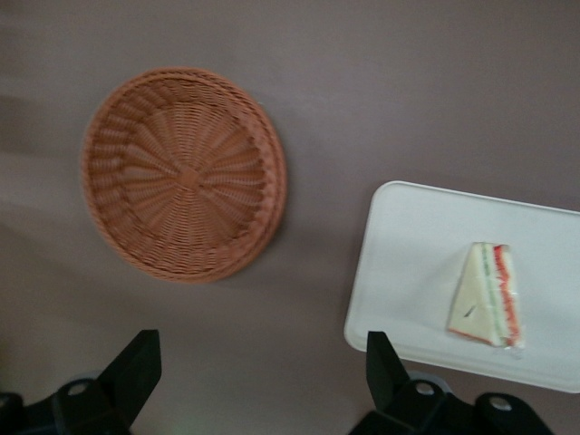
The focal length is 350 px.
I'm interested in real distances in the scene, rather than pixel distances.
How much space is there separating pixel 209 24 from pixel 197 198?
24.5cm

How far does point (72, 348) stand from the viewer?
1.986 feet

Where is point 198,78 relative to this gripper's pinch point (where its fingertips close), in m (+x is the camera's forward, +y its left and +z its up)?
(0.283, 0.107, 0.236)

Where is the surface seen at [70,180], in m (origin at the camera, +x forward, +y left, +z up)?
(0.552, 0.351, 0.066)

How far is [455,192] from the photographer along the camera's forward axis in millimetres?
492

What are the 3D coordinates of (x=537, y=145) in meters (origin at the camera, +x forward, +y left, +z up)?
(0.473, -0.333, 0.104)

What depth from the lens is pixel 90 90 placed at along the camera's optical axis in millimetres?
523

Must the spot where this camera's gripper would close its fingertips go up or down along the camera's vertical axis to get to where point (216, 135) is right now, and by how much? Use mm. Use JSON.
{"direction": "up", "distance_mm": 176}

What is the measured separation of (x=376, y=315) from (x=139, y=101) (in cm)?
46.4

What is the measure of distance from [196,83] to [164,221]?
0.207 m

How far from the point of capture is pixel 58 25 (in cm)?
51.1

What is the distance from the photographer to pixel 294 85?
0.491 metres

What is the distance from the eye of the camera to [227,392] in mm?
589

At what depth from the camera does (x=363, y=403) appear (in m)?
0.566

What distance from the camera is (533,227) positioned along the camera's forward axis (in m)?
0.491

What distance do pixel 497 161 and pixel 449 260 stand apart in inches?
5.98

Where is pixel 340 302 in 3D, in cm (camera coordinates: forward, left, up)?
(54.1, -7.3, -12.3)

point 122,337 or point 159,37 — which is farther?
point 122,337

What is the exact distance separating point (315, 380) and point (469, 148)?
423mm

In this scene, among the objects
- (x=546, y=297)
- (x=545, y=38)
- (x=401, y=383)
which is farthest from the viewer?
(x=546, y=297)

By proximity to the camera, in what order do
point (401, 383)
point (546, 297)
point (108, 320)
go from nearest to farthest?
point (401, 383) < point (546, 297) < point (108, 320)

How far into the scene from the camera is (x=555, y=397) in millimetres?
532

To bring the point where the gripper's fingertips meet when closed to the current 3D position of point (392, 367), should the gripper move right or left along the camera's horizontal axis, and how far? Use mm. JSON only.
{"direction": "right", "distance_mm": 45}

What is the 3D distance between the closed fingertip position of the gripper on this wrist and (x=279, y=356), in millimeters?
436

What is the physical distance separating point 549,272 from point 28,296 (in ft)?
2.713

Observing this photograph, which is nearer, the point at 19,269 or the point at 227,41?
the point at 227,41
